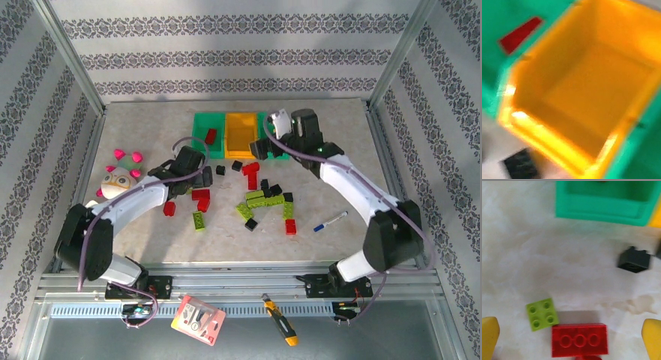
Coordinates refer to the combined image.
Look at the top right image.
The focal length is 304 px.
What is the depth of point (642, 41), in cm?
33.9
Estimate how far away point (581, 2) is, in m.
0.33
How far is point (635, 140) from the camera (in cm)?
23.7
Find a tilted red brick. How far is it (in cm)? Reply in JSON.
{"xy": [520, 34], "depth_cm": 38.8}
